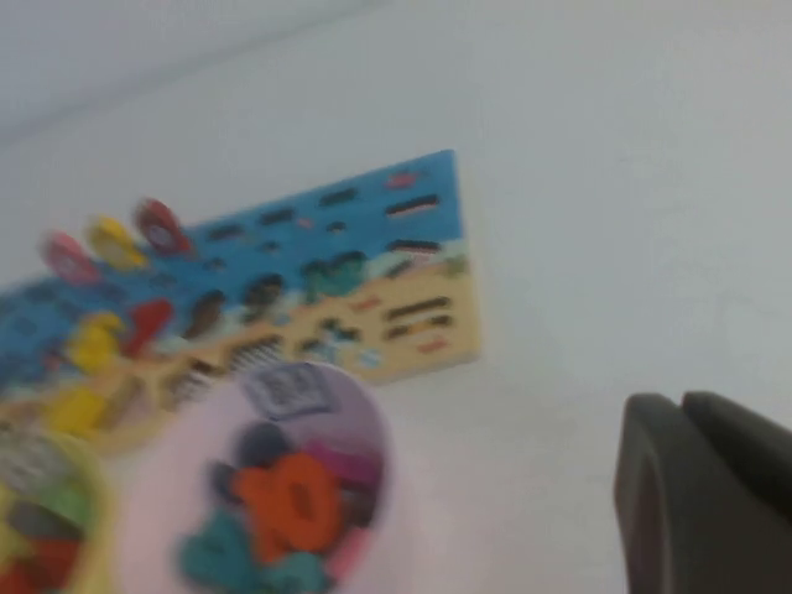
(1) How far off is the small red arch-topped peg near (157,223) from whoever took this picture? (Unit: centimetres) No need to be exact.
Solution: 49
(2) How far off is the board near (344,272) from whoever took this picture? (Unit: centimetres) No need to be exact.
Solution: 41
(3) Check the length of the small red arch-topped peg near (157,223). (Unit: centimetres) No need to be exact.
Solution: 4
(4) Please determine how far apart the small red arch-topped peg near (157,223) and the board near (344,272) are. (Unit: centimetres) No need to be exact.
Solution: 15
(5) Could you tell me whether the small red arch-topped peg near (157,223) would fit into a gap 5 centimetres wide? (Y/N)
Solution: Y
